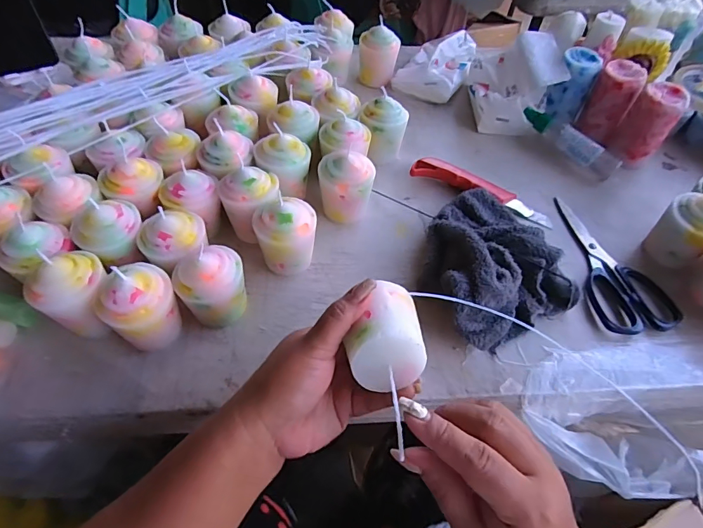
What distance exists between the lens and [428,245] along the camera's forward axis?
0.438 metres

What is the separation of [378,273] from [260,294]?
0.119 meters

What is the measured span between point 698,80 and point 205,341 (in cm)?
73.8

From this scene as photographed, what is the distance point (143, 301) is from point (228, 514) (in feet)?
0.543

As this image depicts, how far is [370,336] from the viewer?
10.41 inches

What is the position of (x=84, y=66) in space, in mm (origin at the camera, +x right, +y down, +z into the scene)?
(-315, -234, 507)

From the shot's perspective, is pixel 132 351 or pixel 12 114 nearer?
pixel 132 351

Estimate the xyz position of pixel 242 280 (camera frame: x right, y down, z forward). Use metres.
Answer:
(-0.094, 0.014, 0.368)

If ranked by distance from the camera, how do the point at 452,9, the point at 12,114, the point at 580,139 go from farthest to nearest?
1. the point at 452,9
2. the point at 580,139
3. the point at 12,114

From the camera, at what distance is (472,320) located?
0.370 metres

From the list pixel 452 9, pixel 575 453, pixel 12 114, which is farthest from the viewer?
pixel 452 9

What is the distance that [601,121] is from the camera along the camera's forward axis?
1.816 ft

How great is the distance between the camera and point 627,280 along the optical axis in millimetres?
435

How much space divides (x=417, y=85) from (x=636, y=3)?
1.072 feet

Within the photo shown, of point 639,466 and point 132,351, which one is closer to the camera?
point 132,351

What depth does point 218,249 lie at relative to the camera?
362mm

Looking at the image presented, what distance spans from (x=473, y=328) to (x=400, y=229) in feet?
0.494

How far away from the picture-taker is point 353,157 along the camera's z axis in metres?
0.435

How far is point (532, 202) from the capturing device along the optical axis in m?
0.513

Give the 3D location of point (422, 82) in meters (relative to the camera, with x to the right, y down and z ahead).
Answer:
(0.100, -0.255, 0.603)

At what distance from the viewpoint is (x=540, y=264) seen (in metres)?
0.407

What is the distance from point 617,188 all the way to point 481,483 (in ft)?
1.533

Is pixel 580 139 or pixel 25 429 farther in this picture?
pixel 580 139
